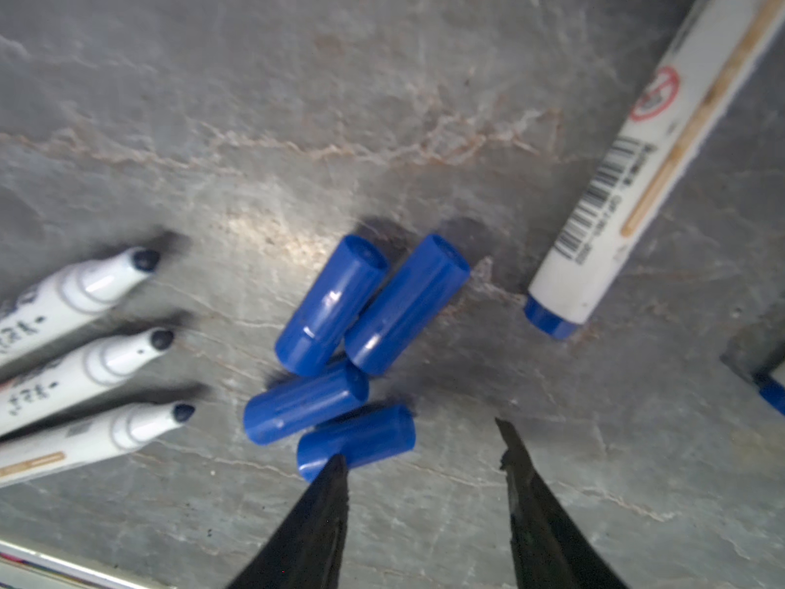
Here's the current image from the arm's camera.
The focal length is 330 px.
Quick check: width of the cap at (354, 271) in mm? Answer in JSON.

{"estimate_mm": 12}

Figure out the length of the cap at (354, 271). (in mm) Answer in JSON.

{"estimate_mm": 36}

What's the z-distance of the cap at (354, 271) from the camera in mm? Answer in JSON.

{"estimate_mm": 74}

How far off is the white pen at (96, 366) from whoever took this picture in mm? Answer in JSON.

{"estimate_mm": 88}

